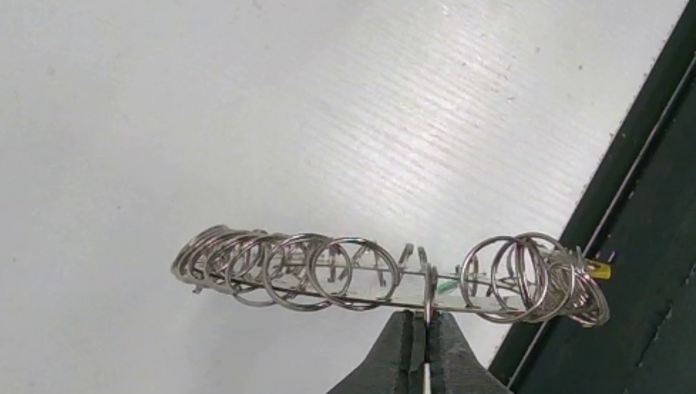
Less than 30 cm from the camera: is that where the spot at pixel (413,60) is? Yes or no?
no
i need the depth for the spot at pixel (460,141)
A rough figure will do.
Depth: 38 cm.
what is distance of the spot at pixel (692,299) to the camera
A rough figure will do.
Maybe 37 cm.
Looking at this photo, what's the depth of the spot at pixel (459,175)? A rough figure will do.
It's 38 cm away.
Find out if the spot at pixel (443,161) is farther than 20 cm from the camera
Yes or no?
yes
